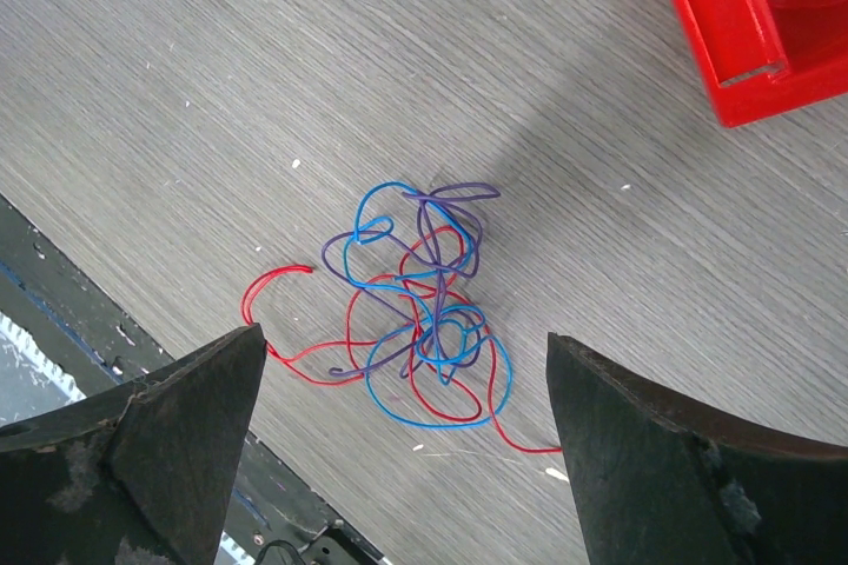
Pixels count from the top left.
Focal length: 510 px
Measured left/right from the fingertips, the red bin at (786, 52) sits 12.0 cm to the right.
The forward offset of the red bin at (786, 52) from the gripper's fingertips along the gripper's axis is 7.6 cm.
